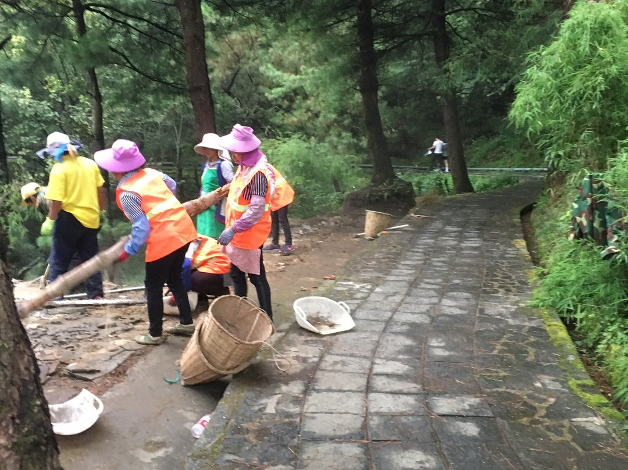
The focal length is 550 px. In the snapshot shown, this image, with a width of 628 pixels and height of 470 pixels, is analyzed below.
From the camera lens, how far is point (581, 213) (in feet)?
15.7

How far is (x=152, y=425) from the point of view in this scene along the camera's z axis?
3430mm

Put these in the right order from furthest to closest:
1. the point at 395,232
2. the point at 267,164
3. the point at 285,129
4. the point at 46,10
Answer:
1. the point at 285,129
2. the point at 46,10
3. the point at 395,232
4. the point at 267,164

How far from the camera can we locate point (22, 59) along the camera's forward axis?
42.4ft

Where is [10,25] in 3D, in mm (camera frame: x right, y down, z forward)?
(-6147, -4229, 11039)

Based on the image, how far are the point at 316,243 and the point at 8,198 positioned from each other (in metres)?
6.27

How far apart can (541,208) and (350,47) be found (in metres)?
6.00

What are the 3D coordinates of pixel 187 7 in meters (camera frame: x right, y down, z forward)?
(-1.78, -3.20, 7.68)

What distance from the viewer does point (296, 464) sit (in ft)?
9.00

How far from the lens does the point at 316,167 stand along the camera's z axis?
18.2 m

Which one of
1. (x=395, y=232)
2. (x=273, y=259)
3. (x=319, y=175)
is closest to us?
(x=273, y=259)

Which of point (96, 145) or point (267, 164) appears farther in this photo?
point (96, 145)

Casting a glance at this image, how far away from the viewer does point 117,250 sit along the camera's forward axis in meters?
3.93

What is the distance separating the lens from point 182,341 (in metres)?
4.65

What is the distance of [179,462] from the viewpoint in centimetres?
312

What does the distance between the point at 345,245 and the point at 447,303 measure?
161 inches

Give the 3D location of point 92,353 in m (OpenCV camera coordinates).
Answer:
(-1.75, 0.93, 4.31)

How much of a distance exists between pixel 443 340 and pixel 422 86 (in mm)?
21360

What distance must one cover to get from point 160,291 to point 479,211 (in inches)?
338

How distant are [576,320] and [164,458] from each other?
365 centimetres

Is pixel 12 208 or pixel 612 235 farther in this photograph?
pixel 12 208

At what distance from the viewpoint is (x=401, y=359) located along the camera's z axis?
401 cm
